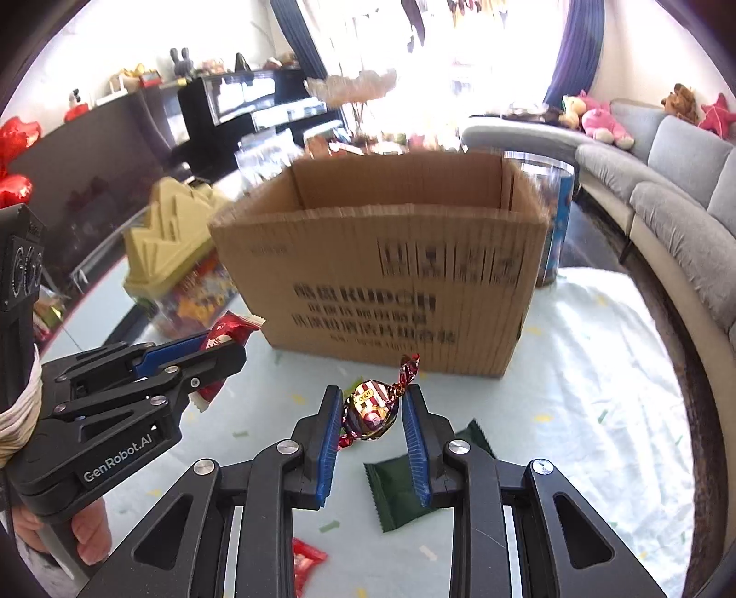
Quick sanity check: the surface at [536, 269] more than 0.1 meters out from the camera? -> yes
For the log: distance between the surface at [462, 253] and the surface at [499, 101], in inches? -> about 163.7 inches
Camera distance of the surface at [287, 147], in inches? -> about 20.7 inches
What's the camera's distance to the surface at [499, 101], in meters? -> about 2.683 meters
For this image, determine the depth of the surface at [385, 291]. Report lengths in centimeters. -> about 18.3 centimeters
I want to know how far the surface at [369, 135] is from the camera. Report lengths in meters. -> about 0.527 meters
